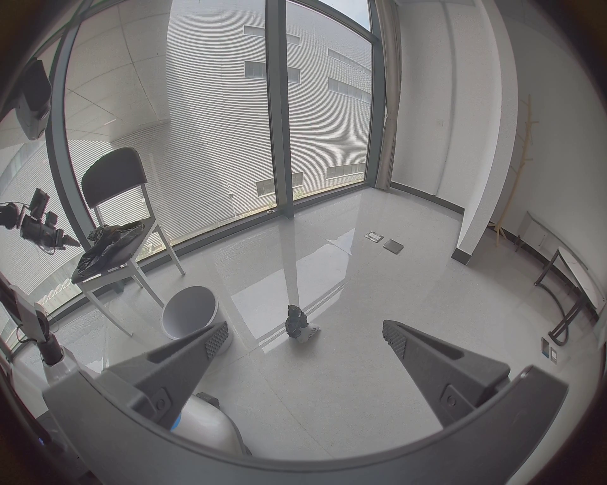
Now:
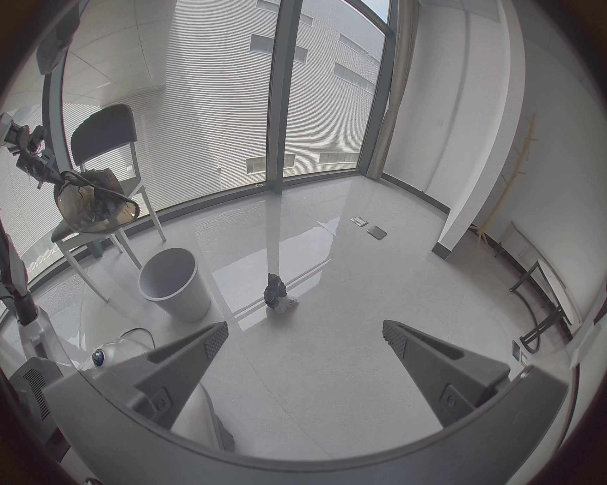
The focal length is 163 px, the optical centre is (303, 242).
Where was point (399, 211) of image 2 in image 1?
[413, 220]
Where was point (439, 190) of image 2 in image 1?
[450, 191]
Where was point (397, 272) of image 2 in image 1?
[418, 287]
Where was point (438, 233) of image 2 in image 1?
[456, 237]
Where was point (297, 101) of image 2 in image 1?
[298, 125]
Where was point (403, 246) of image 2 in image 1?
[421, 257]
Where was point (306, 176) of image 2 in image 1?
[316, 196]
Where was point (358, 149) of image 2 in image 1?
[364, 160]
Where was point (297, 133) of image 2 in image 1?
[302, 155]
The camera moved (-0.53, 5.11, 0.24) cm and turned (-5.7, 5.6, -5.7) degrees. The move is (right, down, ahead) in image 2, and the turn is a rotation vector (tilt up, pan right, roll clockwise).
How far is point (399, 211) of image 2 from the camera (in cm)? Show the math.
Same point in image 1: (413, 220)
Lens distortion: too large to triangulate
Depth by eye ≈ 150.2 cm
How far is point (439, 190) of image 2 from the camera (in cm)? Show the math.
Same point in image 1: (450, 191)
Lens distortion: too large to triangulate
Depth by eye ≈ 173.7 cm
